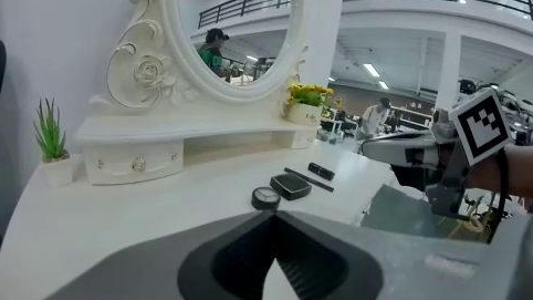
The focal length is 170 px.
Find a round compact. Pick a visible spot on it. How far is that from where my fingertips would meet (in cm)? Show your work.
Where the fingertips would meet: at (282, 204), depth ≈ 11.0 cm
Round compact: at (264, 198), depth ≈ 26.0 cm
Ahead = object depth − fingertip depth = 26.0 − 11.0 = 15.0 cm
Right of the fingertips ≈ -1.9 cm
Down from the fingertips ≈ 6.3 cm
Distance = √(ahead² + right² + down²) = √(15.0² + (-1.9)² + 6.3²) = 16.4 cm
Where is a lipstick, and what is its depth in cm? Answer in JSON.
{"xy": [323, 172], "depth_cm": 42.5}
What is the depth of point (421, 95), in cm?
387.0
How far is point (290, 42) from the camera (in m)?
0.62
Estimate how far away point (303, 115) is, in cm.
61.1
